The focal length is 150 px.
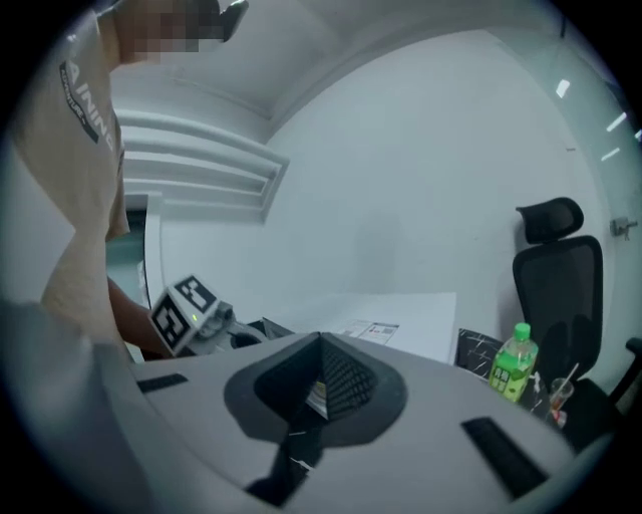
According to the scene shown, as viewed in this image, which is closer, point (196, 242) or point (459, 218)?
point (459, 218)

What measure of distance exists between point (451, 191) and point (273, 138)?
68.61 inches

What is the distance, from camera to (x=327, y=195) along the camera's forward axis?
99.6 centimetres

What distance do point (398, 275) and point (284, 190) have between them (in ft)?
3.81

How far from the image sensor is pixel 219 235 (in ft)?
3.86

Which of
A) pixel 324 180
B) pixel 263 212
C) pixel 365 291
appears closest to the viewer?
pixel 365 291

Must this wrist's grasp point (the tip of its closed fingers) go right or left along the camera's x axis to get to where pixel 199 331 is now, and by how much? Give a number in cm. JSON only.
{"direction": "left", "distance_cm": 14.0}

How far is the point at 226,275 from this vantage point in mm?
1173

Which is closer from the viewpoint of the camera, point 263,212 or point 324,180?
point 324,180

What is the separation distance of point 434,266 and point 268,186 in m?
1.58

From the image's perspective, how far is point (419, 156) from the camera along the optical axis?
0.62 metres

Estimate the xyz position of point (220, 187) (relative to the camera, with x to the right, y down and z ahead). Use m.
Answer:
(-0.986, -0.667, 1.215)

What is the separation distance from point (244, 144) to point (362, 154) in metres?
0.83

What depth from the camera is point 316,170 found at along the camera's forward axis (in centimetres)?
104.5

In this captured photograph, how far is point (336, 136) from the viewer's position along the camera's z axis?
35.82 inches

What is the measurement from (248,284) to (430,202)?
4.949ft

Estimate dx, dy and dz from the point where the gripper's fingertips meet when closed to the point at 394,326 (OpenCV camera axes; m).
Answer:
(0.124, 0.061, 0.115)

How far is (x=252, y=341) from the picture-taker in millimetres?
205

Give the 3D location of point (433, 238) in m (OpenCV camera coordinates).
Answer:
(0.526, -0.087, 0.625)

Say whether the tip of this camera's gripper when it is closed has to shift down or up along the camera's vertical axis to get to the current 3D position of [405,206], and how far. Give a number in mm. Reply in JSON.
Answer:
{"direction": "up", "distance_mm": 311}

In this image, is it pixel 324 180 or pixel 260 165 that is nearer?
pixel 324 180

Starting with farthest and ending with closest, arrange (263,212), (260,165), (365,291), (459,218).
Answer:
1. (263,212)
2. (260,165)
3. (365,291)
4. (459,218)

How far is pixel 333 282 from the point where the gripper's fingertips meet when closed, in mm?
914

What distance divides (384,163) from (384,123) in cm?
27.6

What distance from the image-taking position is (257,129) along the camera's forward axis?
1.45 meters

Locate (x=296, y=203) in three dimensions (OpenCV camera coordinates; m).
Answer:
(-0.219, -0.440, 1.196)

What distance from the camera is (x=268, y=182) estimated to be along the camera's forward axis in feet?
4.76
